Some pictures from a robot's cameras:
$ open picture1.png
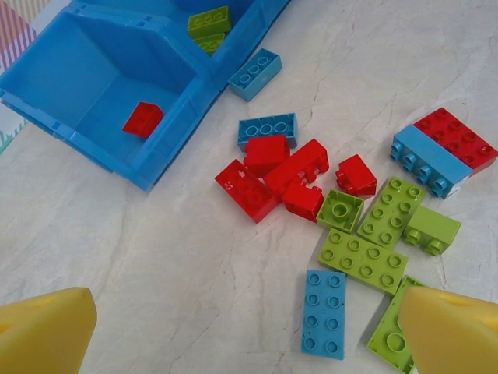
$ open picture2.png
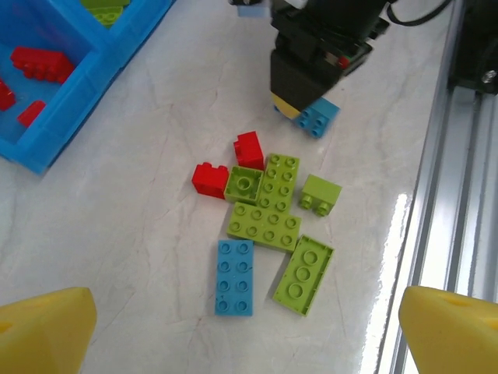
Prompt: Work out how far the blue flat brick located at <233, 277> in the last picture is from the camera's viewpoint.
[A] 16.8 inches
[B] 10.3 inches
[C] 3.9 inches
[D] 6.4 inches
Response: B

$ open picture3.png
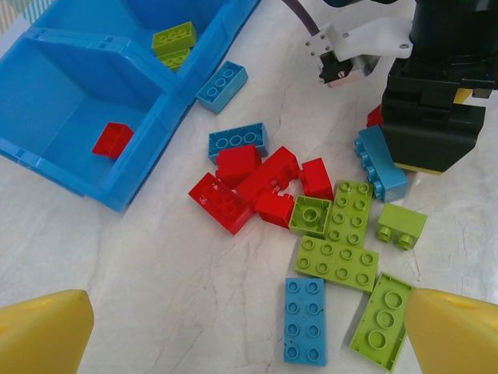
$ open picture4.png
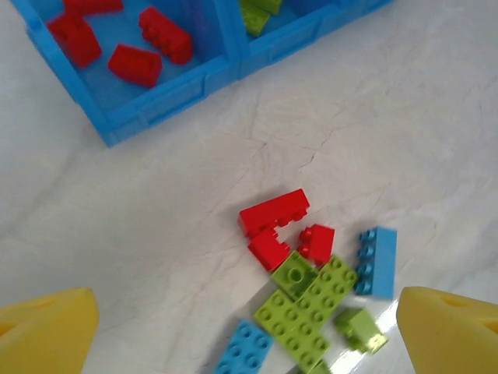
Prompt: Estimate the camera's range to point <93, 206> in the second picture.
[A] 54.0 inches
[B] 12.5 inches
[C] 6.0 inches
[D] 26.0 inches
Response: B

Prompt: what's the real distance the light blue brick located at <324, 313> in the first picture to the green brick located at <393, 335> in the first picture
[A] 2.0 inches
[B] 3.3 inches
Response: A

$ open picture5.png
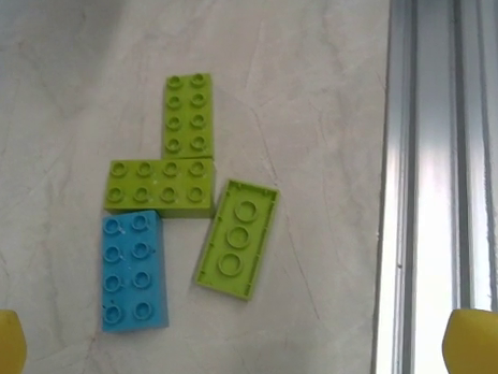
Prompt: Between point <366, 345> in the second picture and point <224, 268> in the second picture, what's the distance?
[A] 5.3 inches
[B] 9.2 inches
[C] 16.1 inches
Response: A

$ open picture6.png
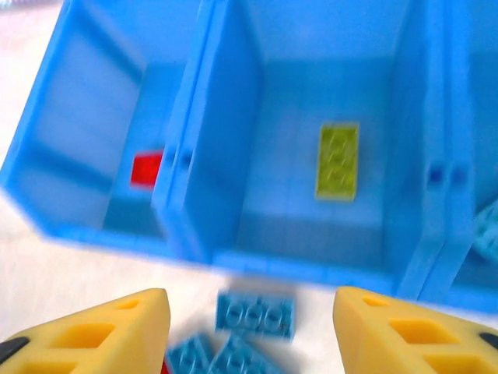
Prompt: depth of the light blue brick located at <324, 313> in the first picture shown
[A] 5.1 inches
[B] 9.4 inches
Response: B

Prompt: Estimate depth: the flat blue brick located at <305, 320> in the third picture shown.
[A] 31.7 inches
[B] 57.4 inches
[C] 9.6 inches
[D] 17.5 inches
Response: C

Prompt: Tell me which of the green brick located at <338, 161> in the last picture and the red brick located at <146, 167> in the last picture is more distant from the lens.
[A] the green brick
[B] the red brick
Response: B

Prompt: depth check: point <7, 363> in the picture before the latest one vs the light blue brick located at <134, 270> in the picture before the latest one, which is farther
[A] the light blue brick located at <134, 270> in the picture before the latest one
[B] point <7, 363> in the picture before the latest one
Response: A

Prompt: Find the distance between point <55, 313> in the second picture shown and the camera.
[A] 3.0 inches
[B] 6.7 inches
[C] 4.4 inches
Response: A

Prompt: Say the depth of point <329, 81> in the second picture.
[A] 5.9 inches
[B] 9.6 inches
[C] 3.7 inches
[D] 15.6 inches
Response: B

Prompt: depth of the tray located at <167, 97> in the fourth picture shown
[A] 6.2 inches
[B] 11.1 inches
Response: B

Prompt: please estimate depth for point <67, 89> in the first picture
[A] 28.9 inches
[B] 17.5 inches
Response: B

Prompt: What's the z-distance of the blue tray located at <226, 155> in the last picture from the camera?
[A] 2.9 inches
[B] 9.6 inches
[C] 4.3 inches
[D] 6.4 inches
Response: B

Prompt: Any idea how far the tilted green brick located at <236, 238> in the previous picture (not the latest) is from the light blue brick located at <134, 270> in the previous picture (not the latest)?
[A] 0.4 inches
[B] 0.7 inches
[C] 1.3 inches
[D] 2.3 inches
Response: D

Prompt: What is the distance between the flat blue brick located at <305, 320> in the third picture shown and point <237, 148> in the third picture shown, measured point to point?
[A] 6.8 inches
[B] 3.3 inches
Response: A

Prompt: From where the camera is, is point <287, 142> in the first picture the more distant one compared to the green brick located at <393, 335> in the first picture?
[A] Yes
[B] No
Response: A

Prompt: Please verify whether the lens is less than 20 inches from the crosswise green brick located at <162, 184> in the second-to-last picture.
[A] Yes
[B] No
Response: A

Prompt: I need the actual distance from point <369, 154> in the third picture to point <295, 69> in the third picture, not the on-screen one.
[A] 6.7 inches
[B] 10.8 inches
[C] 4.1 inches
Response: A

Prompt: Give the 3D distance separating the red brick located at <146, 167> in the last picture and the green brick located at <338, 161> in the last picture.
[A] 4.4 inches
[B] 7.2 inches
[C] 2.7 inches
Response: B

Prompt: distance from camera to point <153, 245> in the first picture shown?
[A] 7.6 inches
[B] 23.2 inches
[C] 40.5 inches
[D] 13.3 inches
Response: D

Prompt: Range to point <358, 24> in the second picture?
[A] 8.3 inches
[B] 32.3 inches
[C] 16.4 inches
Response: A

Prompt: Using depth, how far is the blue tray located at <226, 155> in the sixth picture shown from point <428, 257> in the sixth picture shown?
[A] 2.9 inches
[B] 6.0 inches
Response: B

